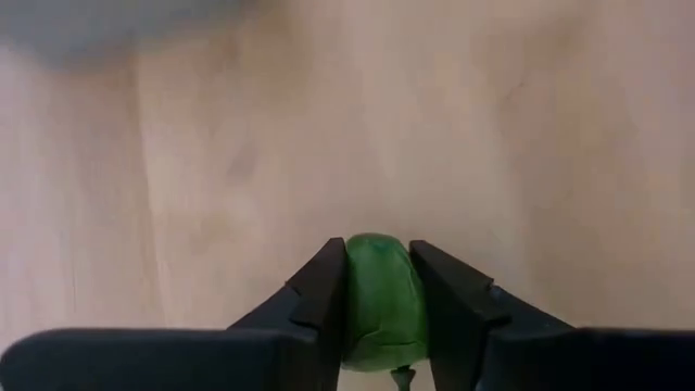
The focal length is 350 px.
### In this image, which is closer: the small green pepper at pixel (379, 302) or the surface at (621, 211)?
The small green pepper at pixel (379, 302)

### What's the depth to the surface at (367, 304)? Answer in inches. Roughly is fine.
3 inches

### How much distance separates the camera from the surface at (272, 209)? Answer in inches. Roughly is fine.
5 inches

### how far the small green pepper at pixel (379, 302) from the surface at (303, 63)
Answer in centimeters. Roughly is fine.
10 centimeters

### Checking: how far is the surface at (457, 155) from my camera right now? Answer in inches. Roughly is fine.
5 inches

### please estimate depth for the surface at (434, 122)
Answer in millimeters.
132 millimeters

